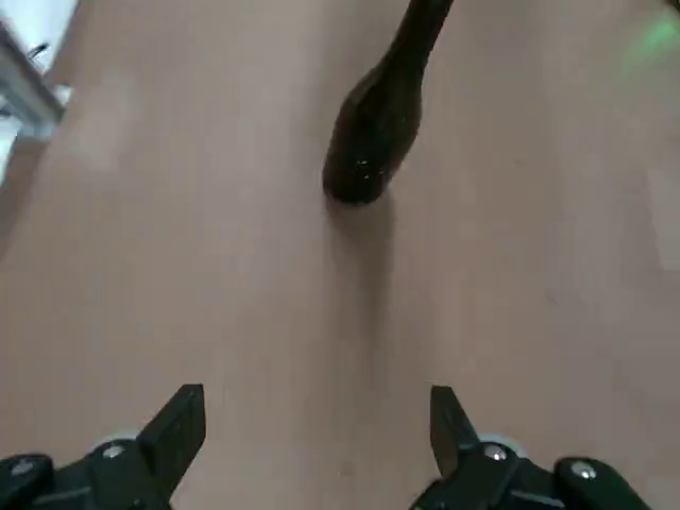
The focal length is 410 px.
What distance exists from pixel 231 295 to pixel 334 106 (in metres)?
0.297

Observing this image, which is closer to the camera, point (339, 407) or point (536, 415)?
point (339, 407)

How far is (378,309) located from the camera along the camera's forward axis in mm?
504

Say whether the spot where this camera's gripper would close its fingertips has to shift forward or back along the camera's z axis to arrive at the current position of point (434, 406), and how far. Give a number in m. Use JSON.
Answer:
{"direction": "back", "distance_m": 0.024}

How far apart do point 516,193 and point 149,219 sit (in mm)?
490

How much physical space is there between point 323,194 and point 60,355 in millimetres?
345

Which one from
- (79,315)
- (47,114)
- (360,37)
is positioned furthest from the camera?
(360,37)

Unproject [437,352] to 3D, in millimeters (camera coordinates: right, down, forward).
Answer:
(116, 111, 502)

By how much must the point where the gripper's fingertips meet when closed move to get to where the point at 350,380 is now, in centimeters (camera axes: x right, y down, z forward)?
(1.8, 8.8, 31.9)

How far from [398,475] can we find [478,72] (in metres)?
0.580

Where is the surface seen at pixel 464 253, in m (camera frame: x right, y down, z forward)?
(0.163, -0.010, 0.546)

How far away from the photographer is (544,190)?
23.47 inches

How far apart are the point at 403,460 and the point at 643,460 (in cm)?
31.2

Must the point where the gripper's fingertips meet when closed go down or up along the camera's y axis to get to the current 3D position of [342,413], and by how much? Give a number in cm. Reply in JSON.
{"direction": "down", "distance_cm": 12.2}

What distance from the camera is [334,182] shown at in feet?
1.658

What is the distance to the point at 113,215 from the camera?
0.479 metres

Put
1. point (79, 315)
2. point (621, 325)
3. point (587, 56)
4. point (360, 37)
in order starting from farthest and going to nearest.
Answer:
point (587, 56), point (360, 37), point (621, 325), point (79, 315)

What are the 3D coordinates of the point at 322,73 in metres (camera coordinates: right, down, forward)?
(-0.028, -0.266, 0.585)

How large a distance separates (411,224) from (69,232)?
410 mm

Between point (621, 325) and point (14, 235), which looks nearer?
point (14, 235)

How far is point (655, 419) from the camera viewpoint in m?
0.528

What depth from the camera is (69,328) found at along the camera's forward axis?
1.439 ft

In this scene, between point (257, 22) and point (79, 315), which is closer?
point (79, 315)

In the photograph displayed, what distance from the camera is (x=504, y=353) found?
51.7cm

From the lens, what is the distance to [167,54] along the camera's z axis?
55.0cm

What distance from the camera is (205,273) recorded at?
480 millimetres

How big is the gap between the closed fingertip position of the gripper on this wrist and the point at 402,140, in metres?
0.319
